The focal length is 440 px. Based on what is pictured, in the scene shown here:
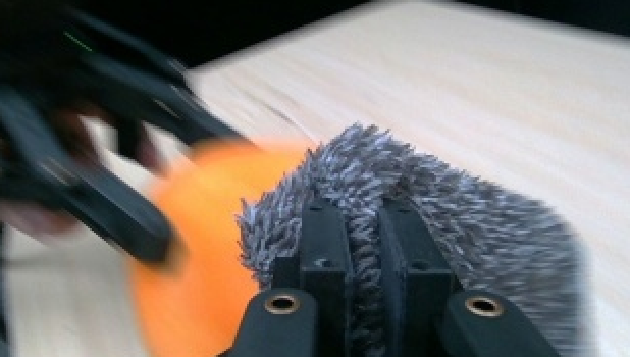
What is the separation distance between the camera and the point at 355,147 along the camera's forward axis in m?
0.125

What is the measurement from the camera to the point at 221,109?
0.478 m

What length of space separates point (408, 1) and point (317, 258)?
0.690 m

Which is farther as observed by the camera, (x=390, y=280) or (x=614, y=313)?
(x=614, y=313)

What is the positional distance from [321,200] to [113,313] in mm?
219

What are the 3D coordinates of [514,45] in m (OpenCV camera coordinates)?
(0.224, -0.148, 0.504)

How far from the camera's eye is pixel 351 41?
1.907 ft

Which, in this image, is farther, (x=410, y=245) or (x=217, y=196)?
(x=217, y=196)

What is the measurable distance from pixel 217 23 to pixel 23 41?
0.679 metres

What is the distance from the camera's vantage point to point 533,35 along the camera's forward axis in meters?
0.521

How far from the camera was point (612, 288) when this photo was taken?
23.6 cm

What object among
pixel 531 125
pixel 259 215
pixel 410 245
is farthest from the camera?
pixel 531 125

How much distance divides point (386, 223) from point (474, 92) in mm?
376

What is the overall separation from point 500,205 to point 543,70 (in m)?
0.382

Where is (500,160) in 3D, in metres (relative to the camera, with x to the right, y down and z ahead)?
(0.141, -0.014, 0.340)

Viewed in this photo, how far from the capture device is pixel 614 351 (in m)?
0.207

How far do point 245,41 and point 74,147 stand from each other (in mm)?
692

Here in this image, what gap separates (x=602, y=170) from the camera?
31.4cm

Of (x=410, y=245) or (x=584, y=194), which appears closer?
(x=410, y=245)

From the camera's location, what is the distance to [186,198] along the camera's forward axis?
149mm

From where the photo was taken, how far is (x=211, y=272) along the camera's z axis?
0.126m

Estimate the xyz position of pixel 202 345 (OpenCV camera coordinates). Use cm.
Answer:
(-3.1, 4.7, 12.1)

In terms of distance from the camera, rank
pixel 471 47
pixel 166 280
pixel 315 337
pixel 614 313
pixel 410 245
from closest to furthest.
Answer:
pixel 315 337 < pixel 410 245 < pixel 166 280 < pixel 614 313 < pixel 471 47
